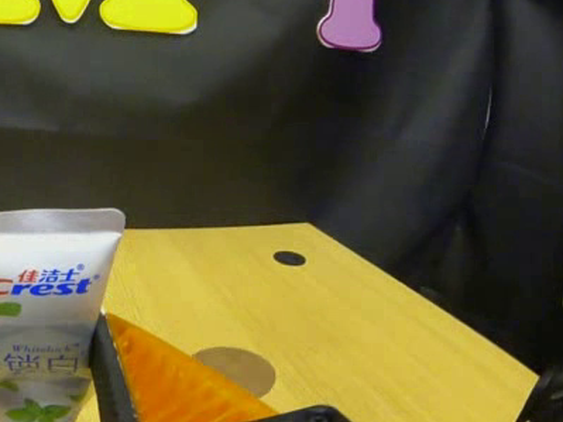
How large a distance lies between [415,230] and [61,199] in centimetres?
68.0

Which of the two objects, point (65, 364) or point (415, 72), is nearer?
point (65, 364)

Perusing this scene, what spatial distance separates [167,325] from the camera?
465 mm

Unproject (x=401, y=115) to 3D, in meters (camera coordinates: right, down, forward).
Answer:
(0.243, -0.184, 0.835)

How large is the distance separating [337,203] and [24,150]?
0.557 metres

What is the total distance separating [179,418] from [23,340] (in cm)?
6.0

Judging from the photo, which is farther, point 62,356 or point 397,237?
point 397,237

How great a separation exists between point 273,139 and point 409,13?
410mm

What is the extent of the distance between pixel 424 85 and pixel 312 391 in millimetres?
654

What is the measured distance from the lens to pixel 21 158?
1.760 ft

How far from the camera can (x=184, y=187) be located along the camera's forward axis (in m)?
0.681

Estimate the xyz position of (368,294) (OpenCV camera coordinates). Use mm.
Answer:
(135, 131, 635)

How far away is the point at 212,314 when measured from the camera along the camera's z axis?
19.94 inches

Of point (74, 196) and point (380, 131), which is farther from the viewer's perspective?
point (380, 131)

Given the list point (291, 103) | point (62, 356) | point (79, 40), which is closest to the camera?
point (62, 356)

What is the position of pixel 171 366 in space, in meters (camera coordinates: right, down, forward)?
(-0.026, 0.050, 0.120)

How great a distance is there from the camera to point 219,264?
2.046 ft

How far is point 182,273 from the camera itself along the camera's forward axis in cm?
57.7

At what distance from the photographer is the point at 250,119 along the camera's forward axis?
693 millimetres

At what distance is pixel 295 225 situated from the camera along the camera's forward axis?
0.833m

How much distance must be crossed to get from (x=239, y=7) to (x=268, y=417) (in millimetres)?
659

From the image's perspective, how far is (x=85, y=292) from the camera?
120mm

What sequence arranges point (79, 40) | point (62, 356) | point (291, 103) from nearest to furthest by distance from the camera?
point (62, 356) < point (79, 40) < point (291, 103)
